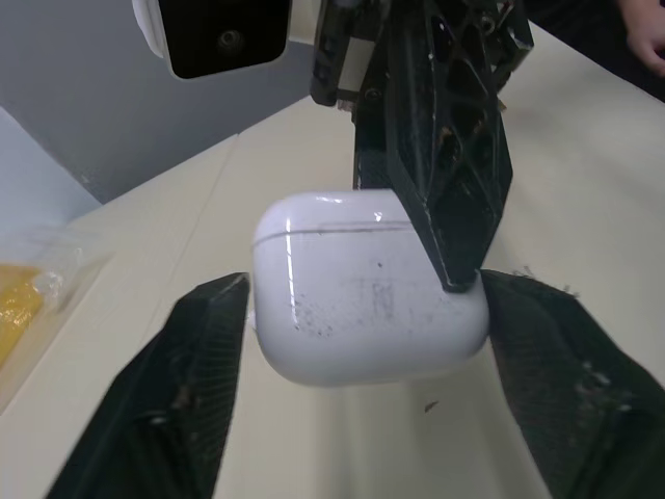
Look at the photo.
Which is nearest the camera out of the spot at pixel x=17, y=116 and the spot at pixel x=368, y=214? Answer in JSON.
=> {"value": "spot at pixel x=368, y=214"}
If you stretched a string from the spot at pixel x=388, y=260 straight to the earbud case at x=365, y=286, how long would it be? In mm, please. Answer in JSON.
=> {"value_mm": 8}
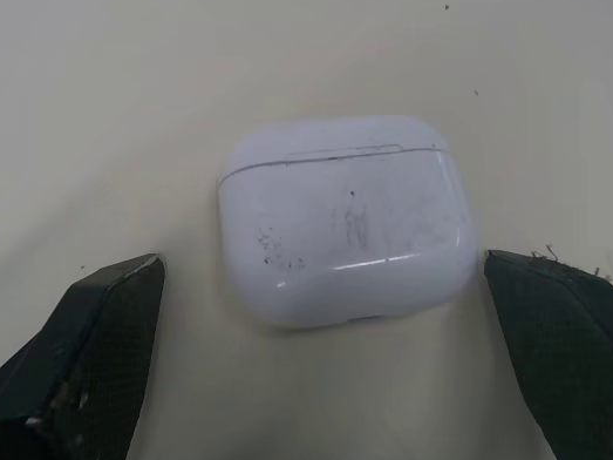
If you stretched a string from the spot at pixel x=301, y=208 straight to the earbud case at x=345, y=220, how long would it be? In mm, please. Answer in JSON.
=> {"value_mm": 9}
